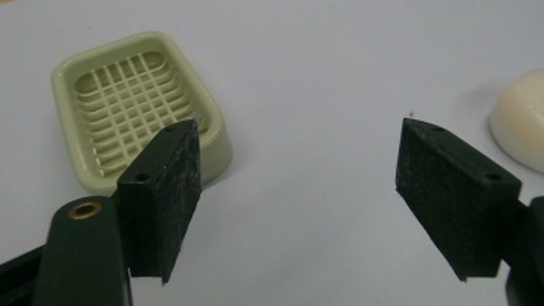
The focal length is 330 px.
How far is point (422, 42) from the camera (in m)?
0.28
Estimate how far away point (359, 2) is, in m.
0.32
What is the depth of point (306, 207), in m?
0.19
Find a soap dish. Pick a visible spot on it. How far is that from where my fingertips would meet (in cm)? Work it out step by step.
Where the fingertips would meet: pixel (292, 144), depth ≈ 11.4 cm
Soap dish: pixel (112, 83), depth ≈ 23.0 cm
Ahead = object depth - fingertip depth = 23.0 - 11.4 = 11.6 cm
Right of the fingertips ≈ -11.6 cm
Down from the fingertips ≈ -3.5 cm
Distance = sqrt(ahead^2 + right^2 + down^2) = sqrt(11.6^2 + (-11.6)^2 + (-3.5)^2) = 16.8 cm
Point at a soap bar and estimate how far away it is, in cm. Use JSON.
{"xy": [543, 121], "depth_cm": 18.7}
